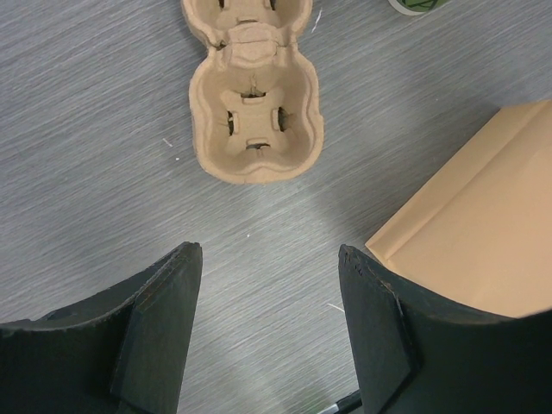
What's the camera's distance to the pulp cup carrier near [252, 113]? Answer in mm.
305 mm.
So how far away from us is point [106, 381] in this picture? Answer in mm.
66 mm.
Find out if point [384, 148] is farther than 200 mm from the camera
Yes.
How far is the pulp cup carrier near [252, 113] from the bag near [483, 242]? Answer in mm.
211 mm.
In this picture, how far from the camera is the bag near [483, 242]? Answer in mm.
234 mm.
How far is point [185, 273] from me, looking through this camera? Answer in mm.
123 mm.
Point [43, 54] closer than 150 mm to the lens?
No.
Looking at this photo, is point [90, 53] or point [523, 221] farther from where the picture was taken?
Point [90, 53].
